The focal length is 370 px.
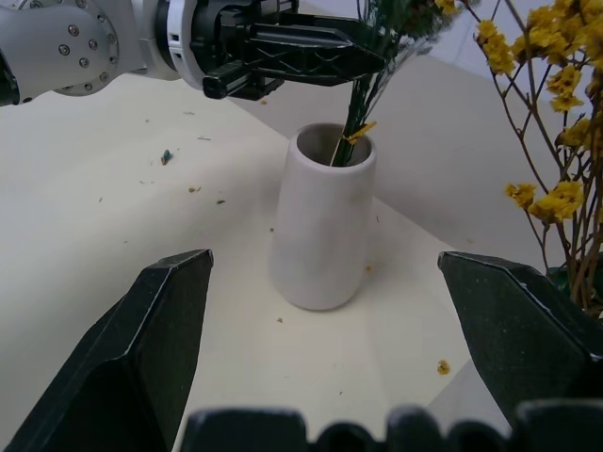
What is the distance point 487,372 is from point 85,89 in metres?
0.251

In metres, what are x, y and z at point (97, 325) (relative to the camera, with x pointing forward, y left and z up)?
(0.064, 0.035, -0.017)

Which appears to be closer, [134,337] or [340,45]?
[134,337]

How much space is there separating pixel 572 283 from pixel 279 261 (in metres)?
0.205

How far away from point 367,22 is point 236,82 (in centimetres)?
7.7

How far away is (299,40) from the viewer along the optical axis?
0.641 feet

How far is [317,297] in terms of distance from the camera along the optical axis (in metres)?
0.308

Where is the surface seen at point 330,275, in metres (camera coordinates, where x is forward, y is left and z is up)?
(0.297, -0.026, -0.040)

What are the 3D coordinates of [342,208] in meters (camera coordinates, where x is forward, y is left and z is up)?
(0.261, -0.032, 0.012)

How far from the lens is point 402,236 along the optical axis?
0.384 m

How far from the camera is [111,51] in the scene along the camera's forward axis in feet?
0.717

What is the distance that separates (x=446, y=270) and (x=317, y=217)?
168mm

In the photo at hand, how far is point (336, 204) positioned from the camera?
10.16 inches

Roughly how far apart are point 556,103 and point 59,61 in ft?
0.769

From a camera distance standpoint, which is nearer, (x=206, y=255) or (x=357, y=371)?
(x=206, y=255)

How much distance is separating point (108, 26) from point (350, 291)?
10.00 inches

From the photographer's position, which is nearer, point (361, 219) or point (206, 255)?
point (206, 255)

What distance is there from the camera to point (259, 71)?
21.2cm

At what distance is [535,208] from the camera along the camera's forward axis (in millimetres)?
140

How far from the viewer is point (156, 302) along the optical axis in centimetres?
6.7

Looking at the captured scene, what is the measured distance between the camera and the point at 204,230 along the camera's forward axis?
0.368 meters

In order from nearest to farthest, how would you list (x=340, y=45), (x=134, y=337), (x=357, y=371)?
(x=134, y=337) < (x=340, y=45) < (x=357, y=371)

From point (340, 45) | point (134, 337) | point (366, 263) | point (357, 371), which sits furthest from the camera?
point (366, 263)
